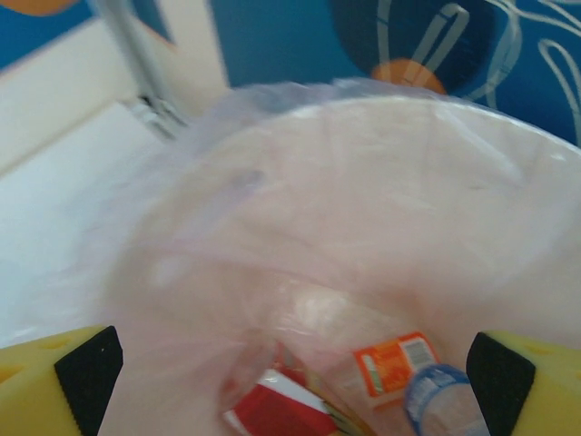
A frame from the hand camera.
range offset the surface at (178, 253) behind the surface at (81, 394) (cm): 11.0
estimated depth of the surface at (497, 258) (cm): 22.4
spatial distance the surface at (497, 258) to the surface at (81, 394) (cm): 23.1
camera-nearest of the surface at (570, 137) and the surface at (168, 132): surface at (570, 137)
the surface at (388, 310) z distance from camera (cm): 40.0
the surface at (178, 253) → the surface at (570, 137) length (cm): 20.7
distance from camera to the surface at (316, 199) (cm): 24.8
